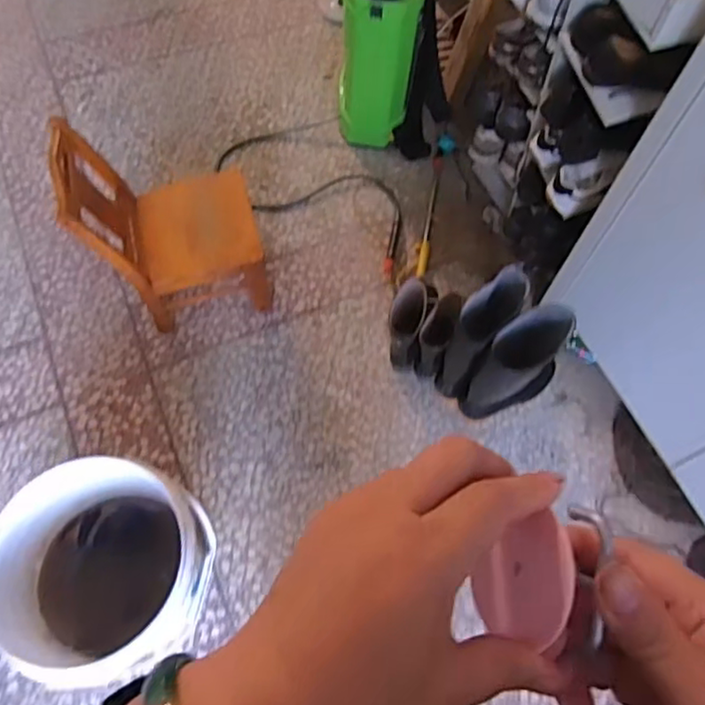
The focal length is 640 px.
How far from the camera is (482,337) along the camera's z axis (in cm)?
108.2

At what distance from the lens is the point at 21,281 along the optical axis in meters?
1.473

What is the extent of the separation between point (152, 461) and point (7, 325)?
46.8 cm

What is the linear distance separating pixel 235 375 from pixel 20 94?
101.9 cm

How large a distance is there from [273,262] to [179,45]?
31.07 inches

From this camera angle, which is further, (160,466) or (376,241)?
(376,241)

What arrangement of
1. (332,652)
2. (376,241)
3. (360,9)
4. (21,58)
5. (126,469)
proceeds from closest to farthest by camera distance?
(332,652)
(126,469)
(360,9)
(376,241)
(21,58)

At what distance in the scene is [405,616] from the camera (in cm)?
19.5

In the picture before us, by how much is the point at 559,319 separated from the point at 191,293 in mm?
821

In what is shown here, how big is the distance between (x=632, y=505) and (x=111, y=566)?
996 millimetres

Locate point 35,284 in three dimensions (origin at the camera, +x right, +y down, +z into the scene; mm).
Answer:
(-723, -159, 1472)

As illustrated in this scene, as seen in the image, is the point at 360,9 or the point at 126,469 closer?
the point at 126,469

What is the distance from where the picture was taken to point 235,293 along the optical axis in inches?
58.10

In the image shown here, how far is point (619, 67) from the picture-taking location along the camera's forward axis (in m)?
0.976

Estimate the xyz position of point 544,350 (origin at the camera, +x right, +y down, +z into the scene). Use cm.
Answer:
(32.7, -0.5, 107.7)

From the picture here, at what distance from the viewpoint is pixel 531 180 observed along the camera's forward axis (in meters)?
1.354

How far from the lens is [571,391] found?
139.9 centimetres

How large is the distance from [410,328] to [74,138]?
707mm

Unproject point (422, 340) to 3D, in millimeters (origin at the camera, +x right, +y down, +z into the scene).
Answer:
(139, -26, 1259)

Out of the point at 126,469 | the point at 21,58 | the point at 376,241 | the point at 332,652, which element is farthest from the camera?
the point at 21,58

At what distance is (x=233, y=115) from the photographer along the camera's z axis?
1.707 m

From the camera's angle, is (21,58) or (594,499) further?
(21,58)

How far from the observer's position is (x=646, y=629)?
9.18 inches
